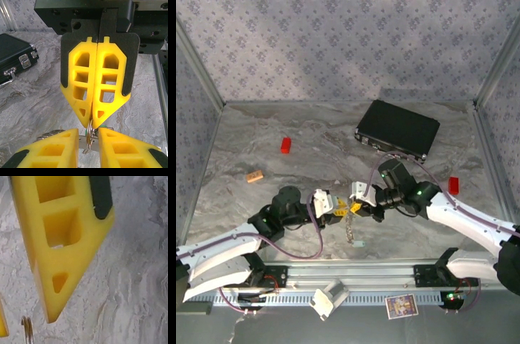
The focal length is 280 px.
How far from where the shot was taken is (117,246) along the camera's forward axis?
0.310 meters

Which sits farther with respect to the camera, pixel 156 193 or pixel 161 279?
pixel 156 193

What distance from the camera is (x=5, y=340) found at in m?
0.240

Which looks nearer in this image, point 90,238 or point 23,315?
point 90,238

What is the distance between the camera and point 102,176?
8.3 cm

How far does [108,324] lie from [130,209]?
14.3 cm

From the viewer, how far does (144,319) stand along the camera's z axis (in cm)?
27.4

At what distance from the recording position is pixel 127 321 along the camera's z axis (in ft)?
0.885

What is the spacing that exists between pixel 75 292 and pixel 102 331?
4.5cm

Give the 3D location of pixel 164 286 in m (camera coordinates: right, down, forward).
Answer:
(0.078, 0.027, 0.295)

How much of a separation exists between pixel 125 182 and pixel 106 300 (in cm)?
16.2

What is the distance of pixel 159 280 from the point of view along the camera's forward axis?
0.298 metres

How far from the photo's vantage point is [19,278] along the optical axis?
272mm

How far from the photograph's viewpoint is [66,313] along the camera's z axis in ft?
0.863

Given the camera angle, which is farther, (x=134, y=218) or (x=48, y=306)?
(x=134, y=218)

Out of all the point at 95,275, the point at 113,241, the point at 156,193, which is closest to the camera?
the point at 95,275

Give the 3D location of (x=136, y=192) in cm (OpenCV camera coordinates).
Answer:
(6.1, -8.1, 35.4)

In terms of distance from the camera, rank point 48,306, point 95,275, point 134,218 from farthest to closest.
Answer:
point 134,218
point 95,275
point 48,306

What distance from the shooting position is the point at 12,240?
29.3cm

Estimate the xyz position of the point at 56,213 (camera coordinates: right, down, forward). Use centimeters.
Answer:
(-0.8, -1.4, 8.2)

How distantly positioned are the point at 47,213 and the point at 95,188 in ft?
0.051

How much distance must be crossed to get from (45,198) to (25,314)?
188 mm

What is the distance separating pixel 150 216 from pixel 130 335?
14.5 centimetres
